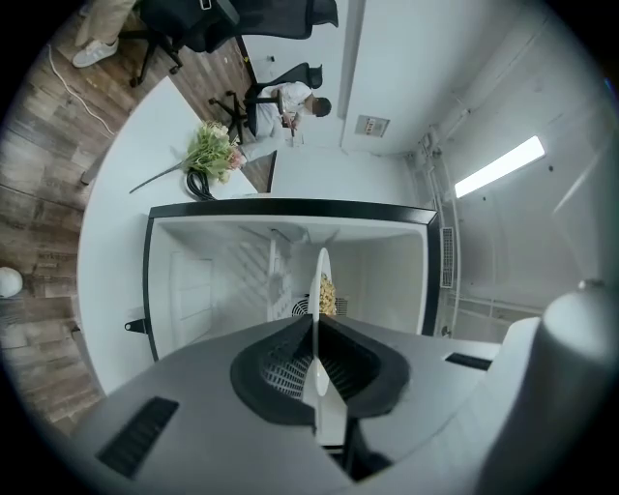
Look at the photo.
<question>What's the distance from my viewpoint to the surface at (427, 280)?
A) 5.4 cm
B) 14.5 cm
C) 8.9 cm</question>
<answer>B</answer>
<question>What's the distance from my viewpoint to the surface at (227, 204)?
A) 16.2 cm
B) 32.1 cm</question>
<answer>A</answer>
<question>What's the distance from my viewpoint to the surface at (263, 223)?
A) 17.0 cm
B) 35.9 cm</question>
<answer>A</answer>
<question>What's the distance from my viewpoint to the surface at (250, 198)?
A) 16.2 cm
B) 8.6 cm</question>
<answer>A</answer>
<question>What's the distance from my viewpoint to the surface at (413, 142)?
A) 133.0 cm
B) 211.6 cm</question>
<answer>B</answer>
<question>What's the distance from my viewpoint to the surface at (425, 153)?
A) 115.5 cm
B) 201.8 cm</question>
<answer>B</answer>
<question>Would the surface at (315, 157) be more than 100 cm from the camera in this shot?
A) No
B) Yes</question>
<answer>B</answer>
